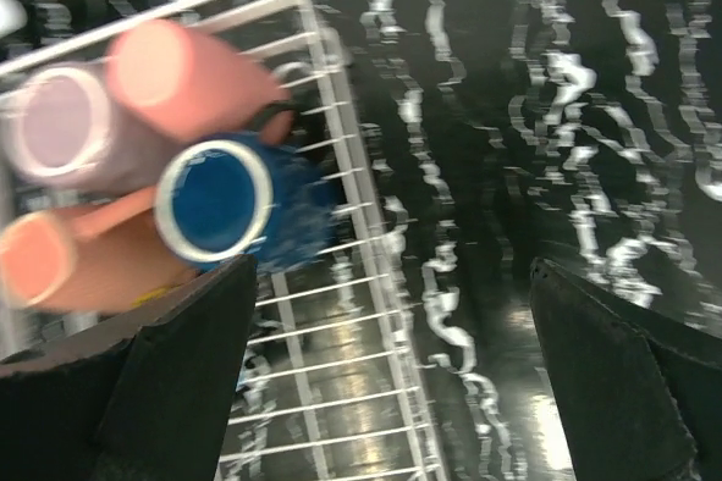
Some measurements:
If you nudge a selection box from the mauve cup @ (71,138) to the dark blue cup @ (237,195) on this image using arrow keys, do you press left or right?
right
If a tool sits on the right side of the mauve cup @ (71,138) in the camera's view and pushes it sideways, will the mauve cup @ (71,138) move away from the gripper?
yes
